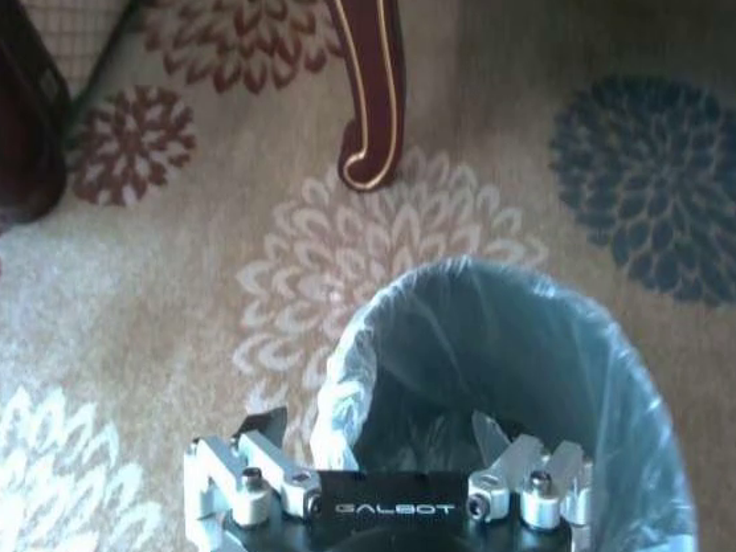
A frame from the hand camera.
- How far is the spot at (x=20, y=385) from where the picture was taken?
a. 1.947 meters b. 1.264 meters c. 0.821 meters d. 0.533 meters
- d
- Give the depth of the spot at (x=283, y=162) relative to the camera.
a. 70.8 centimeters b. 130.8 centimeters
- a
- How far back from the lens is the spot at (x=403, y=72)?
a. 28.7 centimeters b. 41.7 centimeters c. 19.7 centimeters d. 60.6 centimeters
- d
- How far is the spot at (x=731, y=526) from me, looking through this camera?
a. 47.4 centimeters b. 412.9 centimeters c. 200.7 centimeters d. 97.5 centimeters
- a
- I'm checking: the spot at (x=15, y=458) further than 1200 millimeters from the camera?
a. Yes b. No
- b
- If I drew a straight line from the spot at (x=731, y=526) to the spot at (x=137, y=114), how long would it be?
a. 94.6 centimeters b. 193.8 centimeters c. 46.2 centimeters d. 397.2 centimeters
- a
